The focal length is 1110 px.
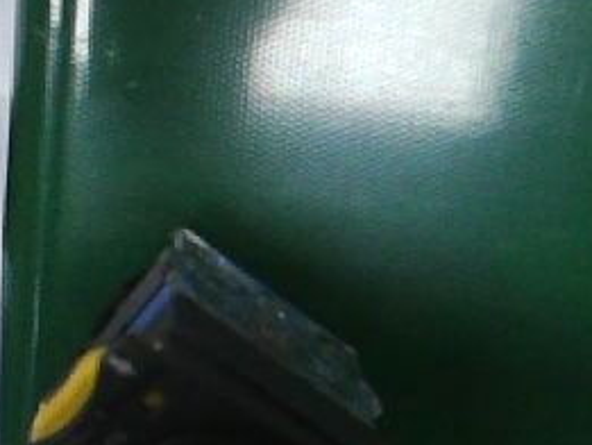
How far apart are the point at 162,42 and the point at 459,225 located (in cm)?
5.7

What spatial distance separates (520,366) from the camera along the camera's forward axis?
0.633ft

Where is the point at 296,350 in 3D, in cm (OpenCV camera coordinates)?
(0.0, 1.7, 14.9)

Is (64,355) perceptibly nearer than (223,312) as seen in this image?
No

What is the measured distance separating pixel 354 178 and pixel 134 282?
4.1cm

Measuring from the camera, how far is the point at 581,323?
0.192 m

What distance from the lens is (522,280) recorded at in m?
0.190

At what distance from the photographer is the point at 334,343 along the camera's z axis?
169mm

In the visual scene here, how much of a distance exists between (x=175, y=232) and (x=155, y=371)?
55mm

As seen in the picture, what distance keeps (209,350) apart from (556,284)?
0.262ft

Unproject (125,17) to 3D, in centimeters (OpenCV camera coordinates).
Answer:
(-2.7, -3.2, 17.7)

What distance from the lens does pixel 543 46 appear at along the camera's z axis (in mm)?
184

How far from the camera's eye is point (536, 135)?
18.6 centimetres

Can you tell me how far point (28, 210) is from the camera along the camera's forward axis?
183 mm

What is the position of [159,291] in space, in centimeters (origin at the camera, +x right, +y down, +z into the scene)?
(-1.7, 0.9, 14.1)

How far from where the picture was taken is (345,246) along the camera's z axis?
0.612ft

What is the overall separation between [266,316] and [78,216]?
0.044 metres

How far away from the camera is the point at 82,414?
0.129 metres

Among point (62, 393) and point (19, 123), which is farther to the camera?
point (19, 123)
